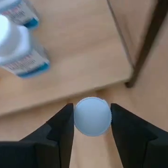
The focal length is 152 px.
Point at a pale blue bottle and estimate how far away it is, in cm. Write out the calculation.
Location: (92, 116)
Endpoints: (92, 97), (92, 136)
Span in the image = 136 - 97 = 39 px
Real span ≈ 2.6 cm
Depth = focal length * real span / span in the image = 152 * 2.6 / 39 = 10.1 cm
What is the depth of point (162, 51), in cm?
23.2
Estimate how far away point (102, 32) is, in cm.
21.2
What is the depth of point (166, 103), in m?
0.211
